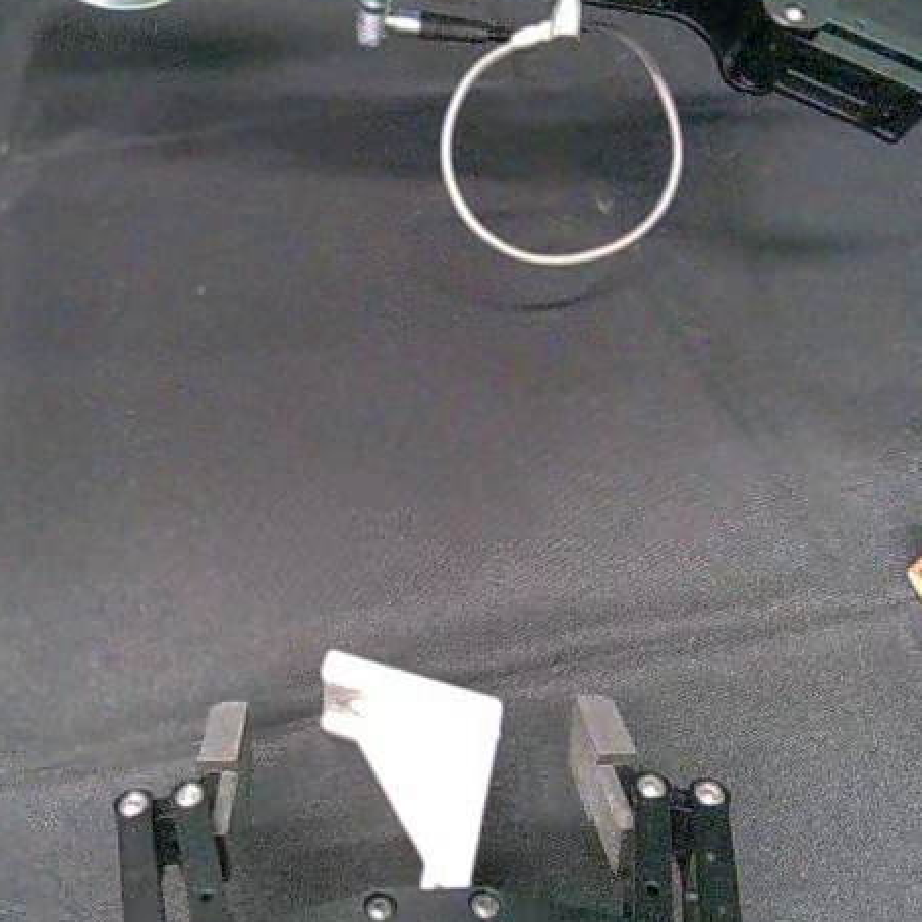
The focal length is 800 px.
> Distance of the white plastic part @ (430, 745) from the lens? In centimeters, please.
approximately 16.6 cm
